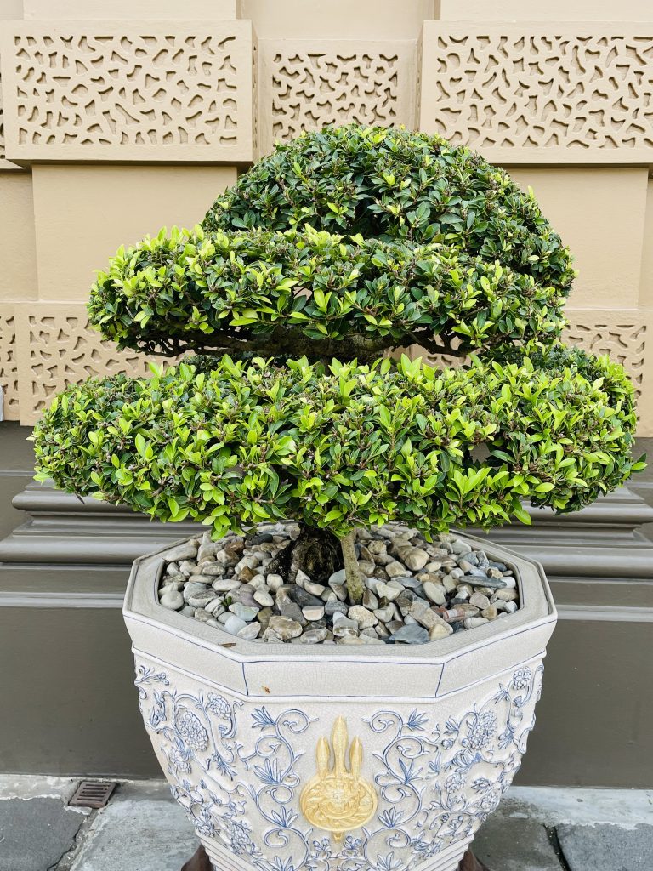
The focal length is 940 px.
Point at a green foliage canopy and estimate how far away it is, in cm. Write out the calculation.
Location: (349, 304)
Endpoints: (52, 404), (618, 365)
Apparent span = sqrt((618 - 52)^2 + (404 - 365)^2) = 567 px
Real span ≈ 90.6 cm
Distance = focal length * real span / apparent span = 940 * 90.6 / 567 = 150.2 cm
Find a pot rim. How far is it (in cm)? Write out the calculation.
Location: (283, 651)
Endpoints: (126, 620), (554, 620)
Apparent span = 554 - 126 = 428 px
Real span ≈ 71.1 cm
Distance = focal length * real span / apparent span = 940 * 71.1 / 428 = 156.2 cm
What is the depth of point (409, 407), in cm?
142.3
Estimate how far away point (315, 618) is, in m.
1.681
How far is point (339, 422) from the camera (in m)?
1.412
